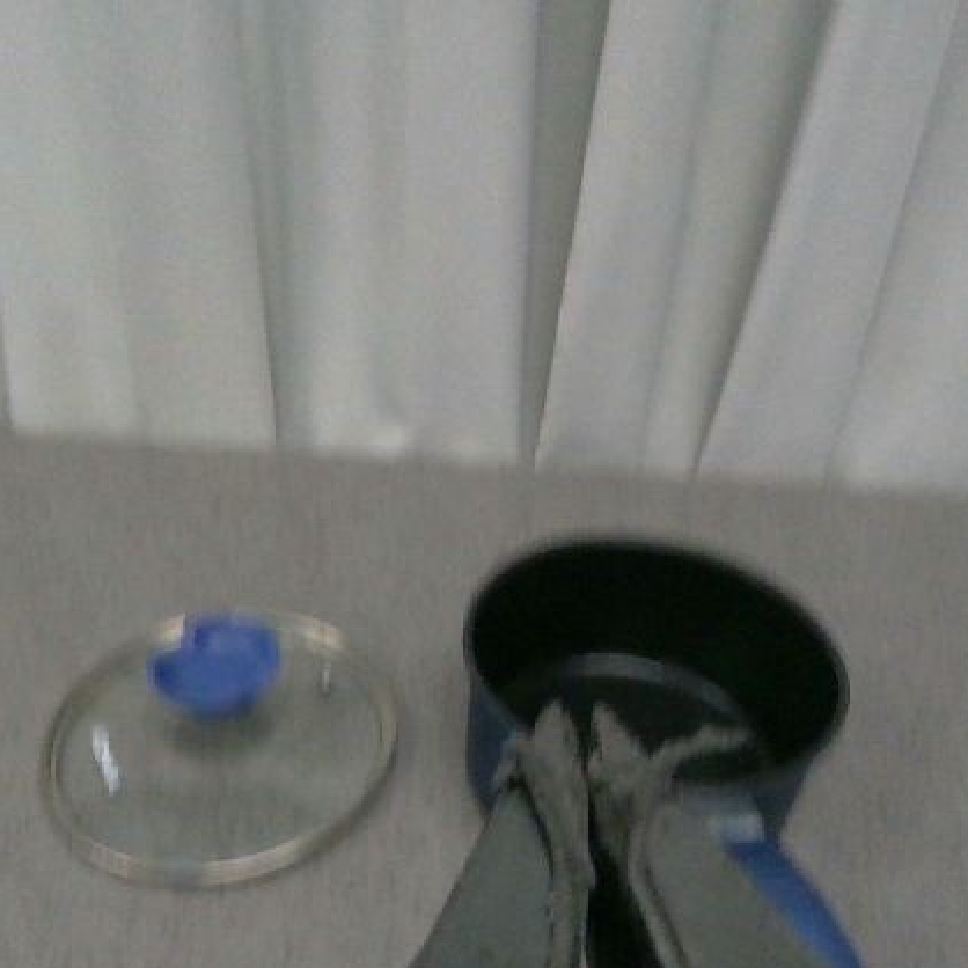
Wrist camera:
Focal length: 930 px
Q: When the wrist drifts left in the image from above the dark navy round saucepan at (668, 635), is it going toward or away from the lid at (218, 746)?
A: Toward.
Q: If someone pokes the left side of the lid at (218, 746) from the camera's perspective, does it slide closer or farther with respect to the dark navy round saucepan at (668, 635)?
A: Closer.
